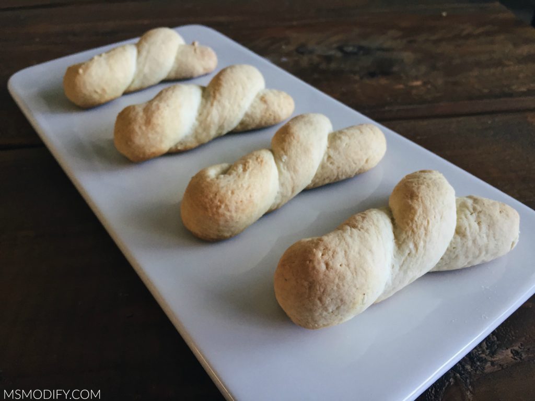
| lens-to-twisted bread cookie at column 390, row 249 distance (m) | 0.223 |
